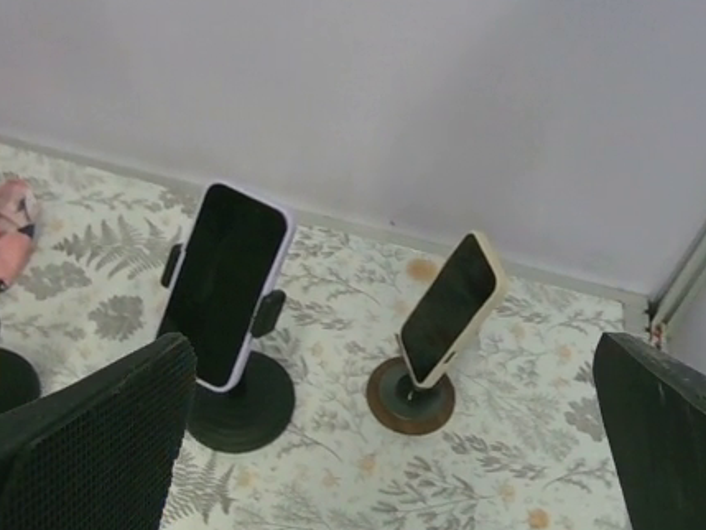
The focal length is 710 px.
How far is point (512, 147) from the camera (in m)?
0.797
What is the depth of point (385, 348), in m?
0.784
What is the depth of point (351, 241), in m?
0.887
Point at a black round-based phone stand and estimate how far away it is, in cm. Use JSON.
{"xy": [410, 409], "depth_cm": 72.6}
